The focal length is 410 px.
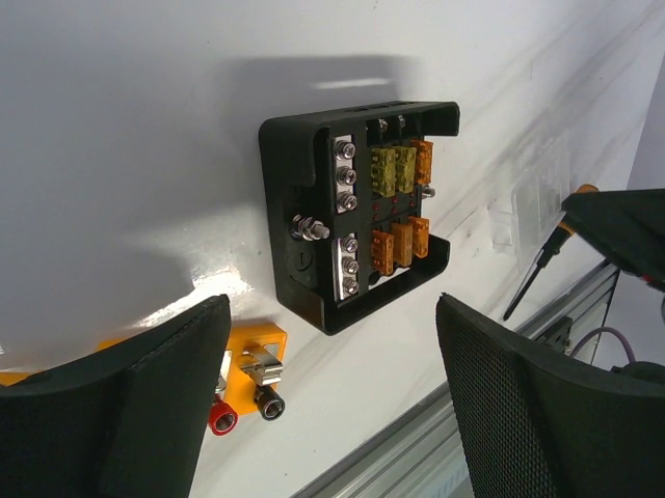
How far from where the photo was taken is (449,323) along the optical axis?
0.13 meters

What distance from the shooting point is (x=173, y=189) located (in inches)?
5.53

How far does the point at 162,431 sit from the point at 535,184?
337mm

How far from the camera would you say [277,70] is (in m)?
0.15

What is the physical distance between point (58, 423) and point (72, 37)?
0.336 ft

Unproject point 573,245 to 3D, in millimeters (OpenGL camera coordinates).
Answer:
(277, 6, -465)

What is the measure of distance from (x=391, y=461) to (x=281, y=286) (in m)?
0.21

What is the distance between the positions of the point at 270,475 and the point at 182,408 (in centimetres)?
14.4

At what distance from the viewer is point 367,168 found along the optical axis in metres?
0.16

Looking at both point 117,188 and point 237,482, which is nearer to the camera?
point 117,188

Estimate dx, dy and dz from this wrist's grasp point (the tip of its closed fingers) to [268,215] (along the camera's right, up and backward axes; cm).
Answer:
(-2.0, 3.3, -1.9)

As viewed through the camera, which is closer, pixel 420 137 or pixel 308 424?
pixel 420 137

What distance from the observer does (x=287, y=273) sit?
170 mm

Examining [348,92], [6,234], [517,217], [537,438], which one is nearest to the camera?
[537,438]

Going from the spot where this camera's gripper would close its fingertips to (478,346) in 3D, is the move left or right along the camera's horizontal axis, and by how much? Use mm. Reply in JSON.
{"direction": "right", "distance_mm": 44}

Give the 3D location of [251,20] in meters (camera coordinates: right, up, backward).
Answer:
(-0.028, 0.081, -0.142)

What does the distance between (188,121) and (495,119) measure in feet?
0.69

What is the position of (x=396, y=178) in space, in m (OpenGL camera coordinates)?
(0.027, 0.031, -0.174)

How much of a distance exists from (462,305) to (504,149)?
0.20m

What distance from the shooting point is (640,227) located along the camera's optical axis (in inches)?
10.85

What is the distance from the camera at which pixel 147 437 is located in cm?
8.7

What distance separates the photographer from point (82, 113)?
11.7 cm

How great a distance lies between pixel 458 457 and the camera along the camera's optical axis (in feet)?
1.35

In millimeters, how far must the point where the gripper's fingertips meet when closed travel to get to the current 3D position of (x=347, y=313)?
31

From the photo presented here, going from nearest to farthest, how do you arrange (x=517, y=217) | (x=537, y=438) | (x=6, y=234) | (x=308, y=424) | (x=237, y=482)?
(x=537, y=438) < (x=6, y=234) < (x=237, y=482) < (x=308, y=424) < (x=517, y=217)

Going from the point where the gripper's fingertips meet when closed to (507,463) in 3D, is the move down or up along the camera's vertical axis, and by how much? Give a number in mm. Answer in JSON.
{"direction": "down", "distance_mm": 29}

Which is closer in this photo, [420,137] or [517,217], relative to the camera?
[420,137]
